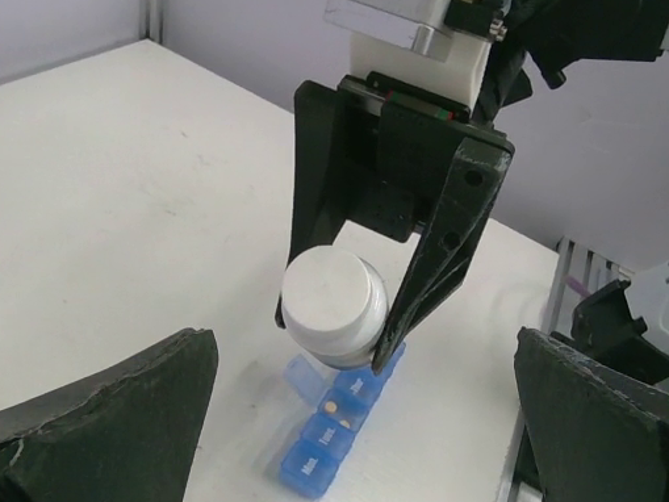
Estimate the true distance between the point at (435,33) and the point at (452,133).
Answer: 5.1 centimetres
I'd like to know how much farther the point at (442,129) is than the point at (610,406) from where the camera is.
Answer: 13.6 centimetres
Camera distance of the point at (176,12)?
Answer: 84.0 centimetres
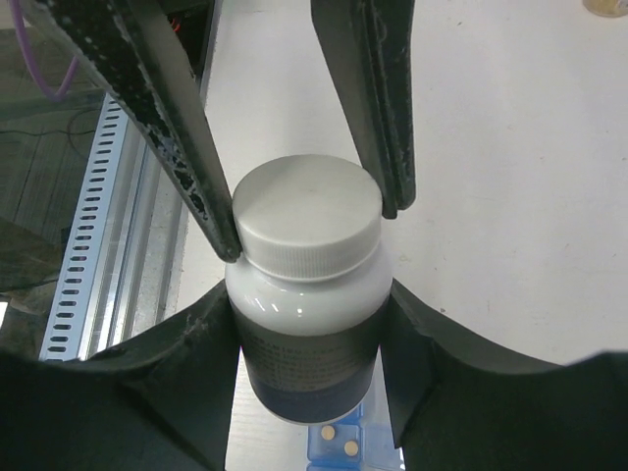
Estimate the true distance between the point at (105,58) and the point at (219,141).
Answer: 33.5 centimetres
Camera distance of the point at (448,392)?
Answer: 7.1 centimetres
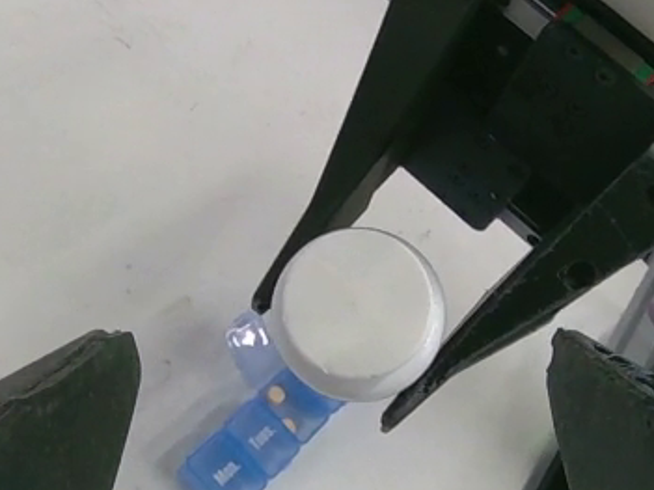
Estimate the true distance between the point at (155,433) and the point at (34,179).
Answer: 16.7 centimetres
Camera distance of the point at (518,170)?
Answer: 23.0 centimetres
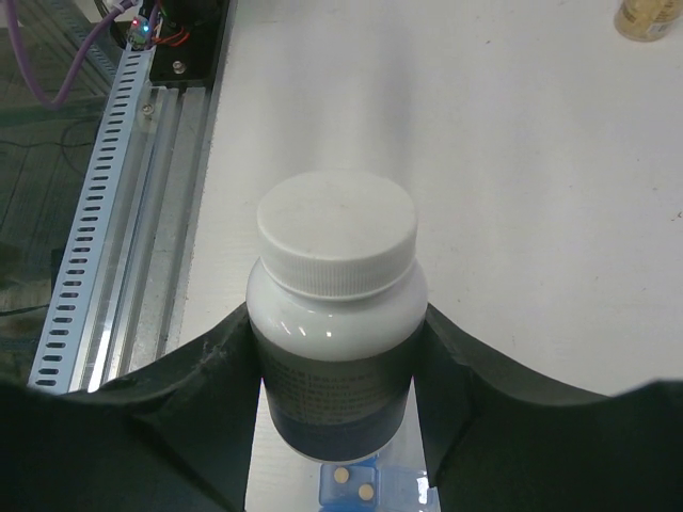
Estimate the true distance between the point at (235,402) and the point at (147,26).
Answer: 51.4 centimetres
Camera distance of the point at (132,145)?
Answer: 41.8 centimetres
